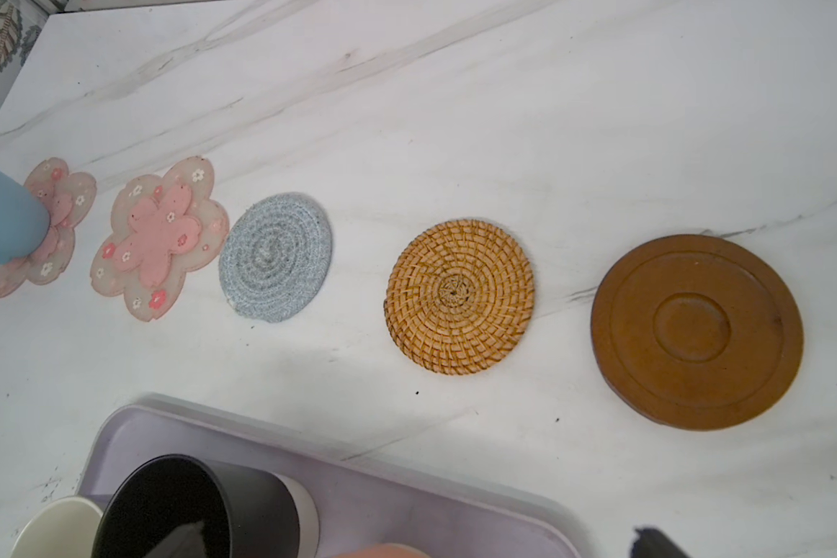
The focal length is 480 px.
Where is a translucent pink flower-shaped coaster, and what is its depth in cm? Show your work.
Location: (169, 225)
Edges: (103, 294), (213, 174)
Apparent size = √((213 − 103)² + (294 − 174)²) = 163 px
Real size ≈ 14.8 cm
Distance from the camera = focal length × real size ÷ apparent size = 480 × 14.8 ÷ 163 = 43.6 cm
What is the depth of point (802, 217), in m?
0.290
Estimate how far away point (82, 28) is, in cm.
62.7
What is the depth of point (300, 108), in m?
0.454
